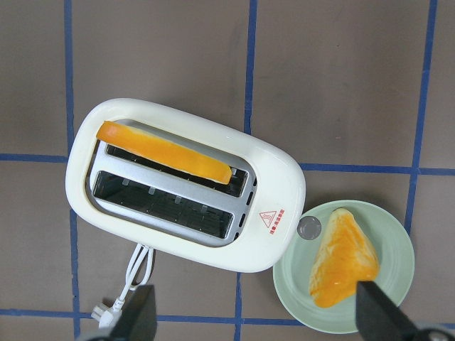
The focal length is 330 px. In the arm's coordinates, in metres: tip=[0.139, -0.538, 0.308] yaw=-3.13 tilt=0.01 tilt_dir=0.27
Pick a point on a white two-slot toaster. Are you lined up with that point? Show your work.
White two-slot toaster: at (237, 225)
Spot straight below the gripper: (243, 218)
Offset right in the picture ≈ -0.005 m
Offset up in the picture ≈ -0.007 m
Picture right, in the arm's axes = (cos(yaw), sin(yaw)) = (cos(-3.13), sin(-3.13)) = (-1.000, -0.012)
Picture up, in the arm's axes = (-sin(yaw), cos(yaw)) = (0.012, -1.000)
Move = offset right · picture right + offset up · picture up = -0.005 · (-1.000, -0.012) + (-0.007) · (0.012, -1.000) = (0.005, 0.007) m
Goal = tip + move = (0.139, -0.538) + (0.005, 0.007) = (0.144, -0.531) m
Distance to move = √(0.005² + 0.007²) = 0.009 m
Lined up (within 0.02 m)? 0.009 < 0.02, so yes
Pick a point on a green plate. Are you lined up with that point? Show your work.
Green plate: at (391, 241)
Spot straight below the gripper: (243, 218)
Offset right in the picture ≈ 0.216 m
Offset up in the picture ≈ -0.078 m
Picture right, in the arm's axes = (cos(yaw), sin(yaw)) = (cos(-3.13), sin(-3.13)) = (-1.000, -0.012)
Picture up, in the arm's axes = (-sin(yaw), cos(yaw)) = (0.012, -1.000)
Move = offset right · picture right + offset up · picture up = 0.216 · (-1.000, -0.012) + (-0.078) · (0.012, -1.000) = (-0.217, 0.075) m
Goal = tip + move = (0.139, -0.538) + (-0.217, 0.075) = (-0.078, -0.463) m
Distance to move = √((-0.217)² + 0.075²) = 0.230 m
Lined up (within 0.02 m)? 0.230 ≥ 0.02, so no
